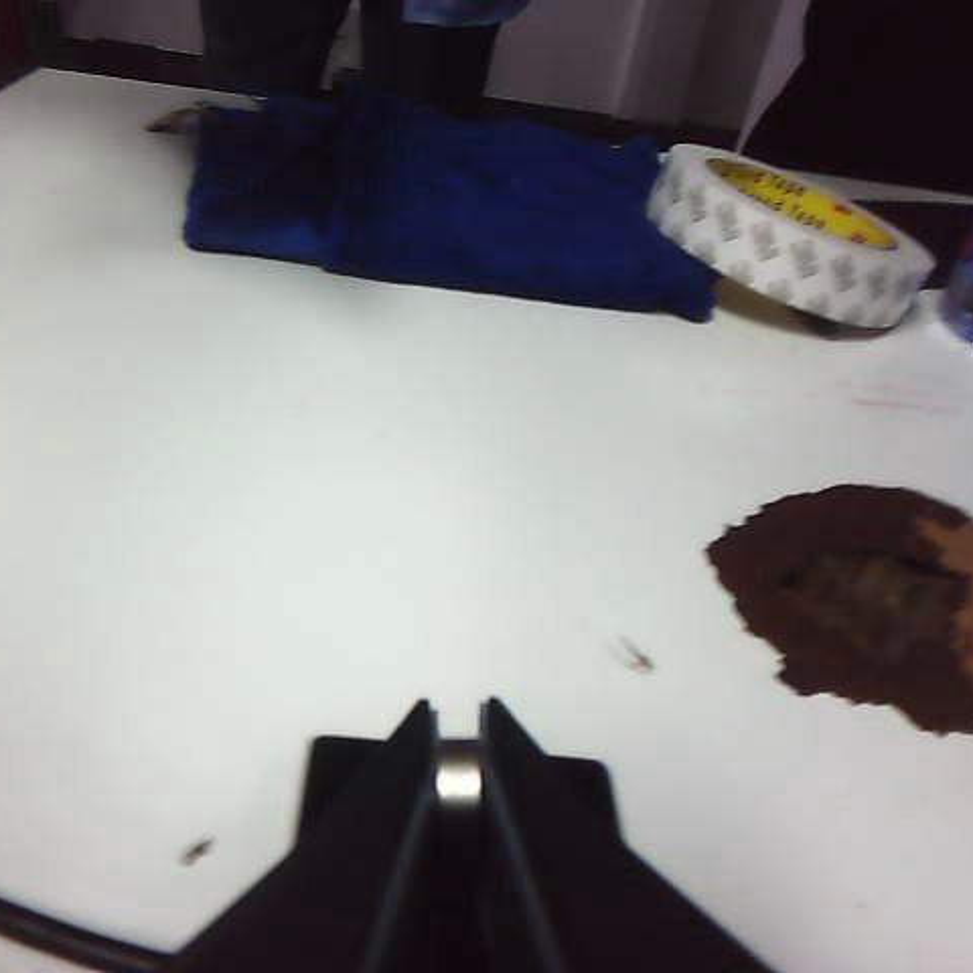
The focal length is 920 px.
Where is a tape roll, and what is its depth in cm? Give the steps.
Pixel: (791, 232)
Opposite edges: (658, 179), (916, 300)
Span in the image = √((916 - 658)² + (300 - 179)²) = 285 px
Actual span ≈ 11.4 cm
Distance from the camera = focal length × actual span / span in the image = 920 × 11.4 / 285 = 36.8 cm
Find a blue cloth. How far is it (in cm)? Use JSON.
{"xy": [430, 193], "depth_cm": 37.1}
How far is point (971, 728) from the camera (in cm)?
21.3
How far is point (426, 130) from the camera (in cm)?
42.7
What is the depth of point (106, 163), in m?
0.421
